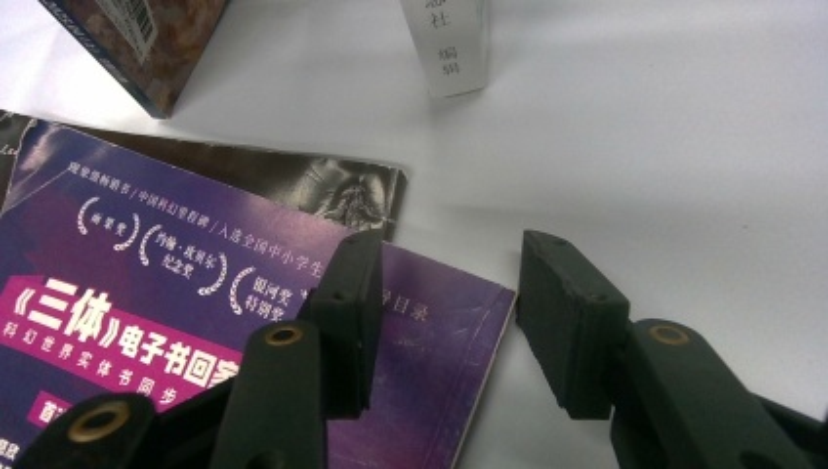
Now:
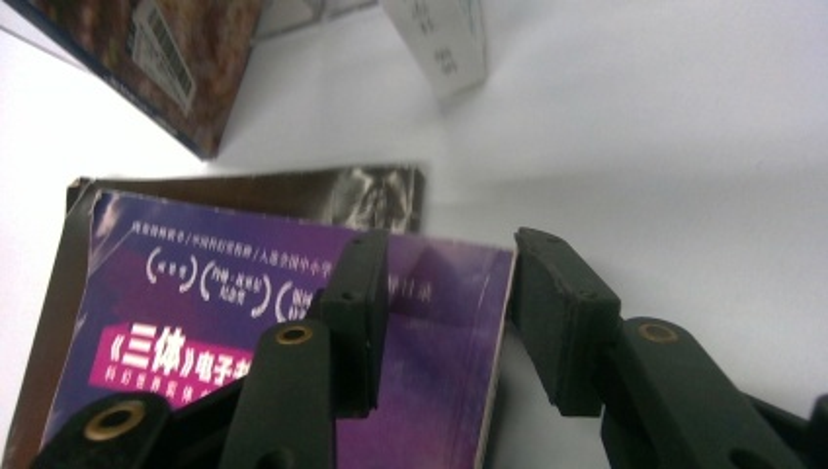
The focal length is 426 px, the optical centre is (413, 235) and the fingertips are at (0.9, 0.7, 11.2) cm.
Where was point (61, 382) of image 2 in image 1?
out of view
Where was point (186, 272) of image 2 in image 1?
[125, 230]
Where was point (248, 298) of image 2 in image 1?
[198, 272]
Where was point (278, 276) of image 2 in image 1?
[236, 255]
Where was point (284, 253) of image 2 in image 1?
[249, 232]
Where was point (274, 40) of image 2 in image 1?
out of view
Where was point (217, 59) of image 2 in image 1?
[187, 6]
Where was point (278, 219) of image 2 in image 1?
[244, 193]
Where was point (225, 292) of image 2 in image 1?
[170, 260]
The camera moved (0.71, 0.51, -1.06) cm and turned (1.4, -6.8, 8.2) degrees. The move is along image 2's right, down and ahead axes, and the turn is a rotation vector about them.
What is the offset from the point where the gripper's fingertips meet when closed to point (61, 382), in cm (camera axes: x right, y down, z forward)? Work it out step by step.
Same point in image 1: out of view, so can't triangulate
Depth by eye ~ 17.9 cm
Right of the camera ~ -15.0 cm
Down from the camera ~ 6.2 cm
Offset = (right, down, depth) - fingertips = (-15.0, 6.2, 17.9) - (0.9, 0.7, 11.2) = (-15.9, 5.5, 6.7) cm
Is that point where the fingertips would close? no
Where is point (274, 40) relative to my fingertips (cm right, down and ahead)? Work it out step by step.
Same point in image 1: out of view, so can't triangulate
Depth by eye ~ 19.3 cm
Right of the camera = (x - centre x) * depth / focal length = (274 - 413) * 19.3 / 426 = -6.3 cm
Down from the camera = (y - centre y) * depth / focal length = (40 - 235) * 19.3 / 426 = -8.8 cm
Offset = (right, down, depth) - fingertips = (-6.3, -8.8, 19.3) - (0.9, 0.7, 11.2) = (-7.2, -9.5, 8.1) cm
Is that point where the fingertips would close? no
